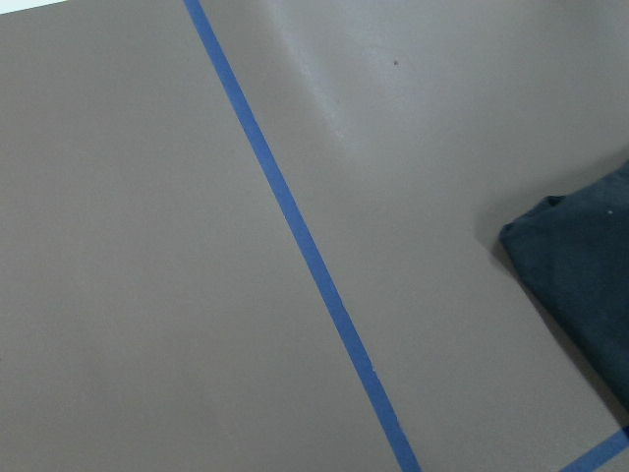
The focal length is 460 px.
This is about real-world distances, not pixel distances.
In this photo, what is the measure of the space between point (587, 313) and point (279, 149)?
0.716 feet

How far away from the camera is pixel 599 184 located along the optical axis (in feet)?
1.028

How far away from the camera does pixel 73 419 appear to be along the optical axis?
8.89 inches

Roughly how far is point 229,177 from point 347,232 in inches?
3.17

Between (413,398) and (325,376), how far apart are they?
5.1cm

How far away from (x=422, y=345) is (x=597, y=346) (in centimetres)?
10.9

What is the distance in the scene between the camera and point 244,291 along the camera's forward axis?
0.261m

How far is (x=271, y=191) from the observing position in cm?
28.4

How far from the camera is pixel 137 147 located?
0.279 meters

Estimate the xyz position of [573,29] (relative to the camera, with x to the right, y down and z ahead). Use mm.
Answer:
(214, -174, 377)

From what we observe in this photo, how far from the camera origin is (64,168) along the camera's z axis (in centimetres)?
26.7

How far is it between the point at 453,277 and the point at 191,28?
0.796 ft

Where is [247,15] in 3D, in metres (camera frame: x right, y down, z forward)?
(-0.048, -0.159, 0.325)

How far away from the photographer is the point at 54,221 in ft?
0.840

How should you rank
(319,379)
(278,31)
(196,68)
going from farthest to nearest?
1. (278,31)
2. (196,68)
3. (319,379)

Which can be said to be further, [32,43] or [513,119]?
[513,119]

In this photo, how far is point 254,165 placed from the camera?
11.34 inches

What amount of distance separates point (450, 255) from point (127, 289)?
19.4cm

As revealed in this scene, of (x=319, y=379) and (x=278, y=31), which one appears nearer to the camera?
(x=319, y=379)

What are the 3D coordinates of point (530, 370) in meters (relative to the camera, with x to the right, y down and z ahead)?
(0.129, 0.079, 0.274)

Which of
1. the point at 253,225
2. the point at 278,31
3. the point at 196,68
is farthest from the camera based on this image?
the point at 278,31

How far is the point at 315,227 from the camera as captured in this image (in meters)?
0.281

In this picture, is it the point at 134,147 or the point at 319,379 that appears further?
the point at 134,147
